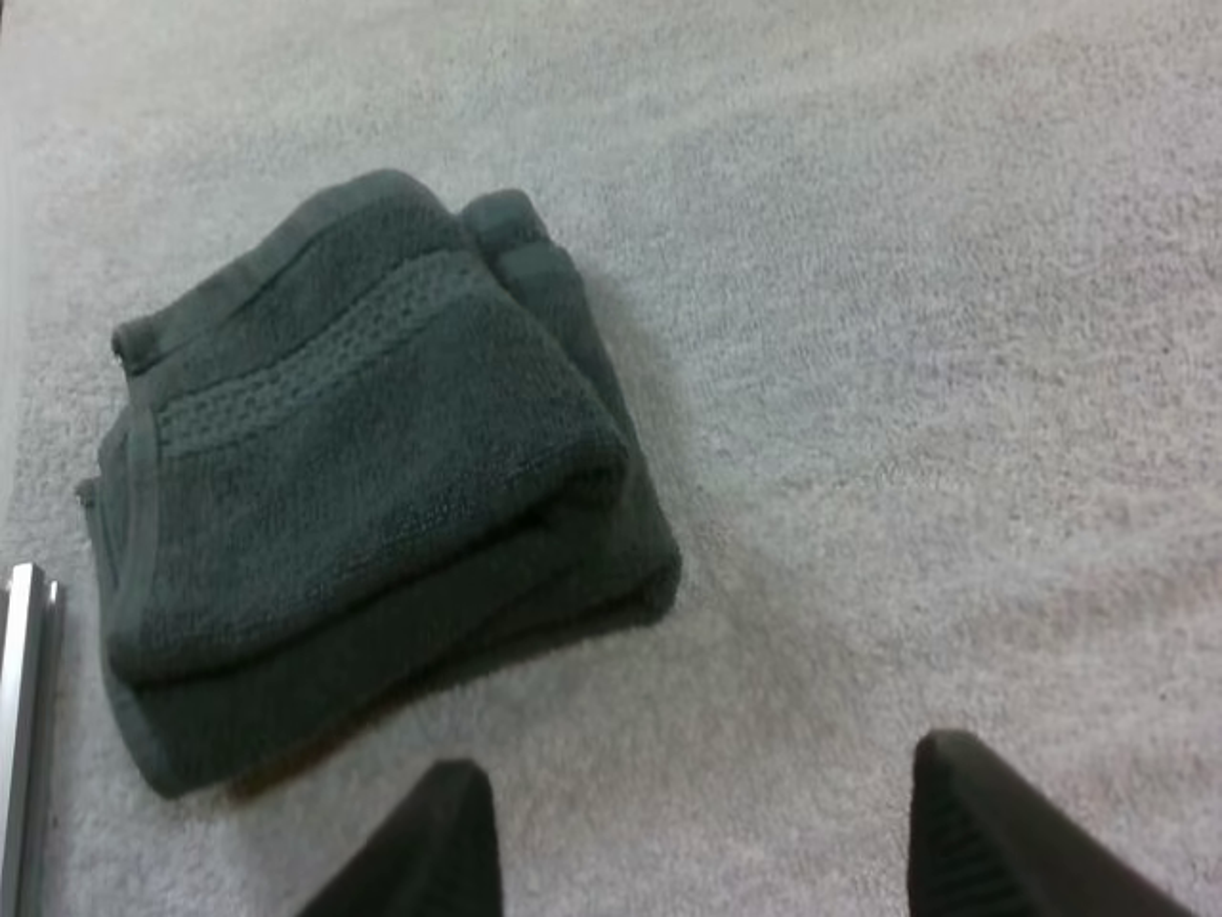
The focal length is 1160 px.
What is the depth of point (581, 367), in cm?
34.2
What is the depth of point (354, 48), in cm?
47.1
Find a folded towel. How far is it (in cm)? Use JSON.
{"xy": [363, 459], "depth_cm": 31.8}
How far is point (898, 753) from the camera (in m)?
0.303
